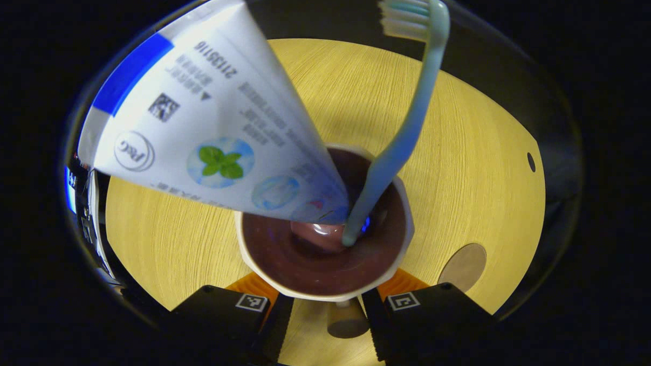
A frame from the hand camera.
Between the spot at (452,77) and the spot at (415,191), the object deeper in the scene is the spot at (452,77).
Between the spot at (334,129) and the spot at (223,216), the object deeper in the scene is the spot at (334,129).
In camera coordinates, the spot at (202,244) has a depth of 145 millimetres.
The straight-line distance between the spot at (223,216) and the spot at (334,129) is 159 millimetres.
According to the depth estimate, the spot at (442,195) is 154 millimetres from the camera.
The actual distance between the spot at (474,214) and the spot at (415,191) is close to 98 millimetres.
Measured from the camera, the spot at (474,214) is 147 millimetres away.
